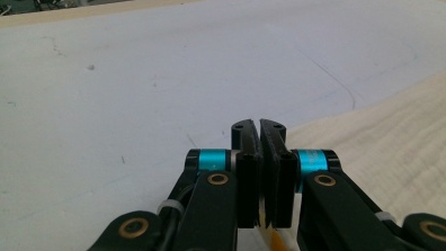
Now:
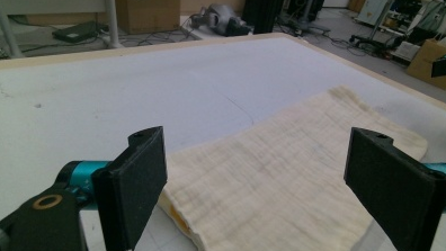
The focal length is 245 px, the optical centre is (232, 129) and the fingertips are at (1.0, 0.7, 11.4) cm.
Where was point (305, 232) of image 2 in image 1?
out of view
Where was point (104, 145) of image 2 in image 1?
[164, 125]
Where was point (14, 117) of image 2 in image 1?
[65, 82]
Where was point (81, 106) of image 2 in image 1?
[138, 69]
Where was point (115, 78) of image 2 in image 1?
[176, 32]
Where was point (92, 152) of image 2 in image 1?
[151, 134]
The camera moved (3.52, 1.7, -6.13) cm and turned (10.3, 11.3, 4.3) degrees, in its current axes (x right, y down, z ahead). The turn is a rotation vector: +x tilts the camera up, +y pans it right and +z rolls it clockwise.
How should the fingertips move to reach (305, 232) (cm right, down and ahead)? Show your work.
Same point in image 1: out of view, so can't triangulate
Estimated depth ~ 18.2 cm
Right of the camera = (x - centre x) * depth / focal length = (305 - 232) * 18.2 / 245 = 5.4 cm
Down from the camera = (y - centre y) * depth / focal length = (232 - 129) * 18.2 / 245 = 7.7 cm
From the fingertips = (right, down, depth) - fingertips = (5.4, 7.7, 18.2) - (1.0, 0.7, 11.4) = (4.4, 7.0, 6.8) cm
Between the fingers? no
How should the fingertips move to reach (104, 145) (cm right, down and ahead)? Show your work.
Same point in image 1: (164, 125)
Lens distortion: small
Corrected for the turn = (164, 125) rotated by (-10.3, -11.3, -4.3) degrees = (108, 179)
Disparity in y = 179 - 145 = 34 px
Pixels from centre = 179 - 129 = 50 px
Depth = (focal length * move down - pixels from centre * move ahead) / disparity = (245 * 1.7 - 50 * (-6.13)) / 34 = (416.5 - (-306.5)) / 34 = 723 / 34 = 21.3 cm
Right of the camera = (x - centre x) * depth / focal length = (104 - 232) * 21.3 / 245 = -11.1 cm
Down from the camera = (y - centre y) * depth / focal length = (145 - 129) * 21.3 / 245 = 1.4 cm
From the fingertips = (right, down, depth) - fingertips = (-11.1, 1.4, 21.3) - (1.0, 0.7, 11.4) = (-12.1, 0.7, 9.9) cm
Between the fingers? no
